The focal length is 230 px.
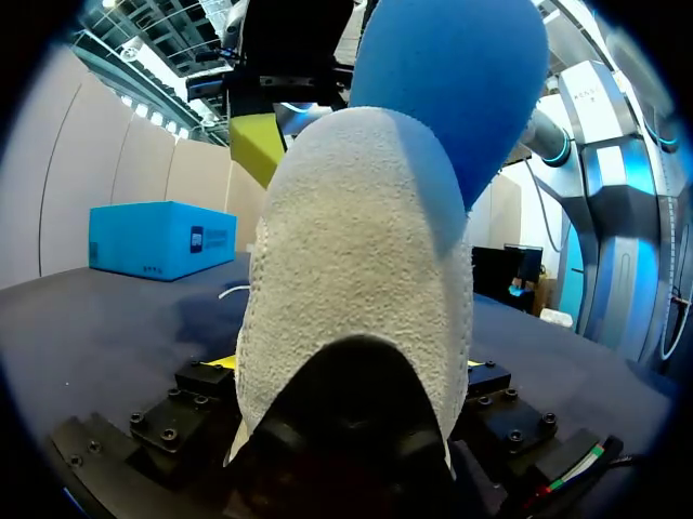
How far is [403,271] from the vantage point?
0.147 ft

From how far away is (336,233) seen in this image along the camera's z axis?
0.046 metres

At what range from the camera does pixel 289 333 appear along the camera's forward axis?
45mm

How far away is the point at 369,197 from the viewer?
4.7cm

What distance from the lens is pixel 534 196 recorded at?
7.230 ft

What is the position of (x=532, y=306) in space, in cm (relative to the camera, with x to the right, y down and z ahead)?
(200.5, 44.9, 181.3)

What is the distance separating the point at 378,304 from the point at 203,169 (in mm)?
2766

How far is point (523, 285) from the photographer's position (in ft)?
6.449

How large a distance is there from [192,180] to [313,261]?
2711mm

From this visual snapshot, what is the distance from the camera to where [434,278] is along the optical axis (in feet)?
0.150

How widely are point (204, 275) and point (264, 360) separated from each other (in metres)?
0.452

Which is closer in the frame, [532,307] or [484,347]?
[484,347]

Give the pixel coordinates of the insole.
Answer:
(455,88)

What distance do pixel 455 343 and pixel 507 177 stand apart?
10.618 feet

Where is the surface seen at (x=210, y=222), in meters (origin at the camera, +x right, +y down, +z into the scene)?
(-0.316, -0.100, 0.469)

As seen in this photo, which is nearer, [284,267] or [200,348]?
[284,267]

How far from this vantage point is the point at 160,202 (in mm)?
290

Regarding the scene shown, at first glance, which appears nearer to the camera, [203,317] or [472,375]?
[472,375]
